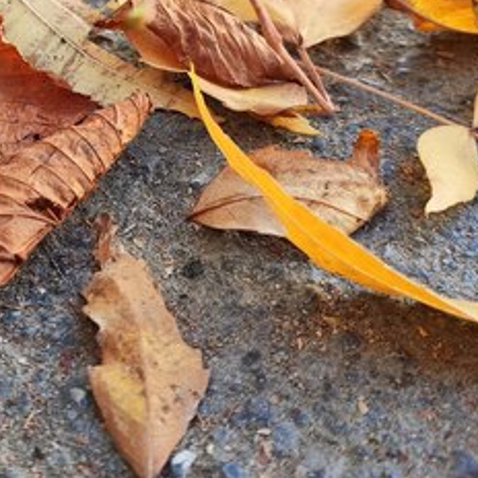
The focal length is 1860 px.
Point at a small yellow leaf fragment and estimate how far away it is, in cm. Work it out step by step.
Position in the image: (450, 165)
Opposite edges: (446, 124), (452, 207)
Apparent size = sqrt((452 - 446)^2 + (207 - 124)^2) = 83 px
True size: about 1.5 cm
Distance from the camera = focal length * true size / apparent size = 1860 * 1.5 / 83 = 33.6 cm
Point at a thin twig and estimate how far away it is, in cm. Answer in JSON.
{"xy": [417, 110], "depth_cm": 35.0}
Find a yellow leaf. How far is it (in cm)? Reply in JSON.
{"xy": [396, 281], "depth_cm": 29.3}
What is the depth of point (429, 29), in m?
0.373
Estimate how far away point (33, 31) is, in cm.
35.7
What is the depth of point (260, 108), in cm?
34.0
